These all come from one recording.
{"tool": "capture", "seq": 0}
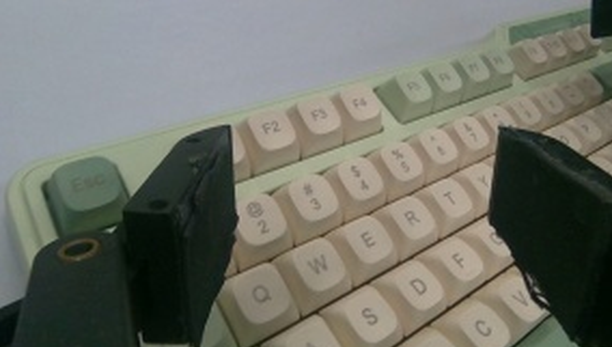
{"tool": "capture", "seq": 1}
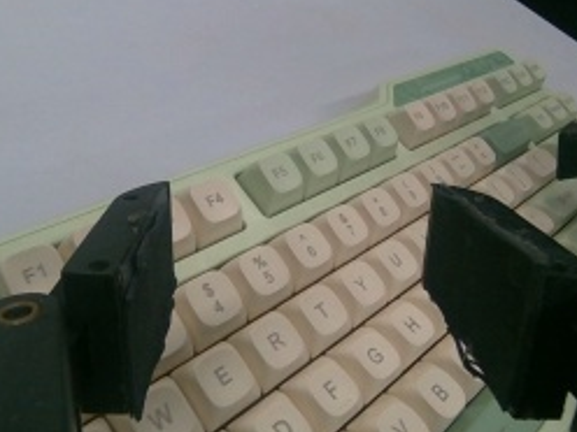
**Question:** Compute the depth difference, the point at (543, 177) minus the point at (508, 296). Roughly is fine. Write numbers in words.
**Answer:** Sixteen centimetres

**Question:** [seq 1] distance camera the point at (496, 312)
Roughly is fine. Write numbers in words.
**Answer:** Eight centimetres

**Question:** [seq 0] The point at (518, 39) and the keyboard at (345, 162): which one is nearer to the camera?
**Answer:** The keyboard at (345, 162)

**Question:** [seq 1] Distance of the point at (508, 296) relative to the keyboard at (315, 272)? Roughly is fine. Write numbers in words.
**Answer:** Eight centimetres

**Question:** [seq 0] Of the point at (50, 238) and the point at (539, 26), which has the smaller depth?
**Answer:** The point at (50, 238)

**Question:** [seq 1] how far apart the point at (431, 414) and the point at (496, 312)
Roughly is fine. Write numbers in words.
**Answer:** Seven centimetres

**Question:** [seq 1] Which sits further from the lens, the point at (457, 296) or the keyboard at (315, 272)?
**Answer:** The keyboard at (315, 272)

